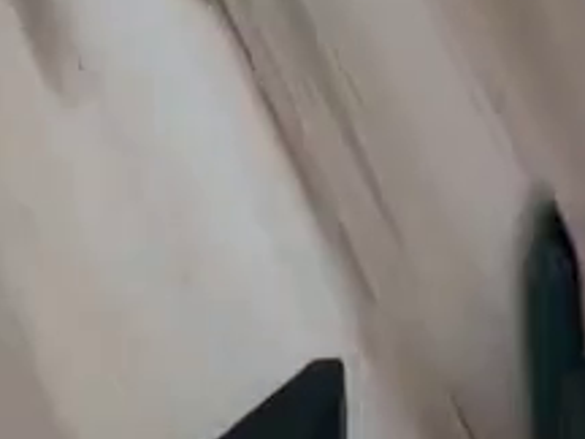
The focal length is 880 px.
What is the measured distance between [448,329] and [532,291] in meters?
0.015

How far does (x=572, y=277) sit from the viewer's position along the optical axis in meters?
0.134

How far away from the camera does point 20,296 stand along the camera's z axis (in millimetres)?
147

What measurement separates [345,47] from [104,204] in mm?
48

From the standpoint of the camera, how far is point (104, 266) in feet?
0.479

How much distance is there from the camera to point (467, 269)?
13.7cm

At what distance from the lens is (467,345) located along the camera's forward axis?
13.5cm

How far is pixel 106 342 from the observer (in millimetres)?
143

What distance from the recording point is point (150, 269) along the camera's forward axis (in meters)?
0.145

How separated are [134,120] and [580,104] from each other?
0.244ft

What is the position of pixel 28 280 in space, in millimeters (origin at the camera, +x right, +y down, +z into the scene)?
(-43, 10, 147)

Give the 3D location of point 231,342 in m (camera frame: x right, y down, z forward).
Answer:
(-0.009, 0.020, 0.140)

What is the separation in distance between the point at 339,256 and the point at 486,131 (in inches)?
1.24

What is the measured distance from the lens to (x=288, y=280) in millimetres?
141

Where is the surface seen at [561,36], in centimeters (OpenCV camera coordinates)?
(4.5, -3.0, 14.3)

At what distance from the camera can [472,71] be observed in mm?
144

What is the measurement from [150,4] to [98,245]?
0.139 ft
